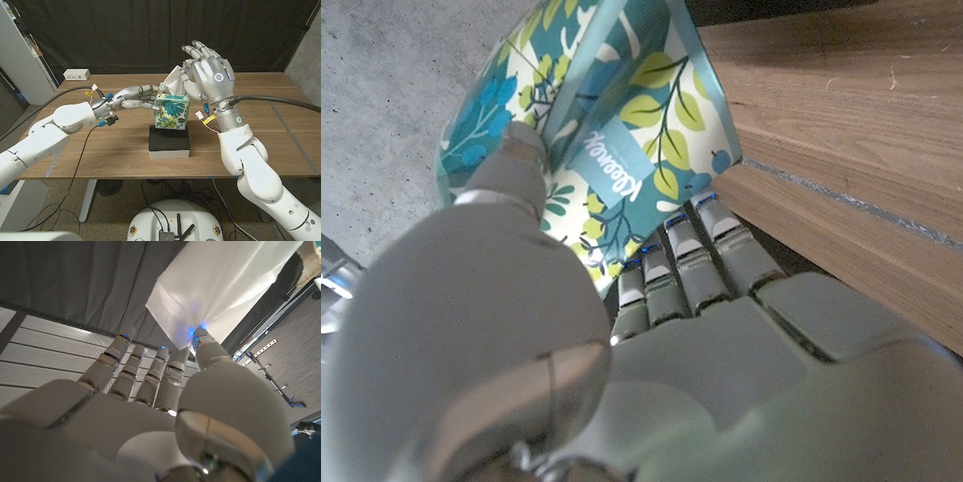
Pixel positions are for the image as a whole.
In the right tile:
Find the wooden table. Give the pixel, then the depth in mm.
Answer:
(908, 147), 249 mm

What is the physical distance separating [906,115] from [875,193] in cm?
10.9

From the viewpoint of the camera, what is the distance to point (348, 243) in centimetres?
84.5

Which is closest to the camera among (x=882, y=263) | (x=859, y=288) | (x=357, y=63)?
(x=882, y=263)

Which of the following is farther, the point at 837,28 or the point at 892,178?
the point at 892,178

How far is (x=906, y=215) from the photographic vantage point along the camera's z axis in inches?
12.02

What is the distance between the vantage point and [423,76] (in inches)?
29.97

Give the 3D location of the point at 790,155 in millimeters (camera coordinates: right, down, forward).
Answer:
(206, -107, 401)

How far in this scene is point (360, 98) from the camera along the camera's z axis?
739 millimetres

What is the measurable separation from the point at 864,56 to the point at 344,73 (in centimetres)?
98.3

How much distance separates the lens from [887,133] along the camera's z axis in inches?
10.11

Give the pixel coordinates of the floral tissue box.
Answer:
(601, 121)

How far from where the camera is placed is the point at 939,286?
1.117 feet

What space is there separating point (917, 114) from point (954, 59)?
4.8 cm

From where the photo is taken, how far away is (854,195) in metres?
0.35

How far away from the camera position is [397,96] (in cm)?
76.1

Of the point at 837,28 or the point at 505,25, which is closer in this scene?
the point at 837,28

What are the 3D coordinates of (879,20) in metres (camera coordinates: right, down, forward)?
(0.166, -0.141, 0.202)

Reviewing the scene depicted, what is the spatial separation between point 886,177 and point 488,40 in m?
0.88
